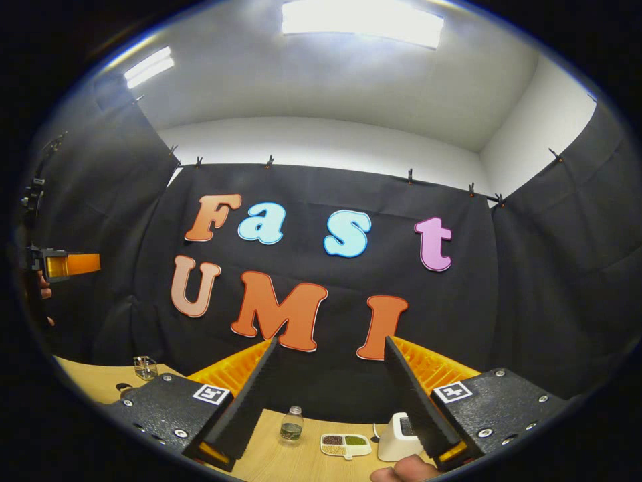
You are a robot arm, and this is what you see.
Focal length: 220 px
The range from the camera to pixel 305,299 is 69 centimeters.
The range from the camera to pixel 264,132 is 212 centimeters.
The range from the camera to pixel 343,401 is 56 centimeters.
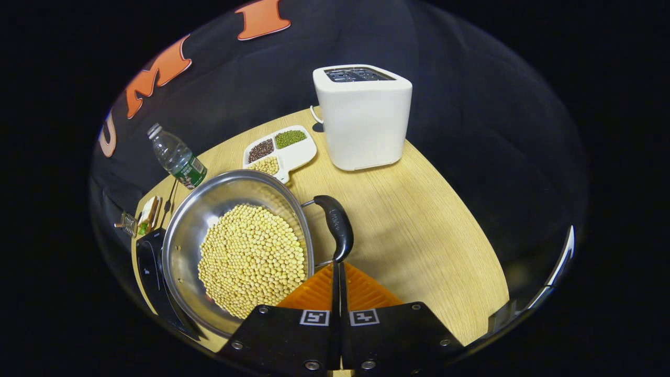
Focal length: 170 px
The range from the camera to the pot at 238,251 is 20 centimeters.
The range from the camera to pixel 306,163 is 29 centimeters.
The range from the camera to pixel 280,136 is 34 centimeters.
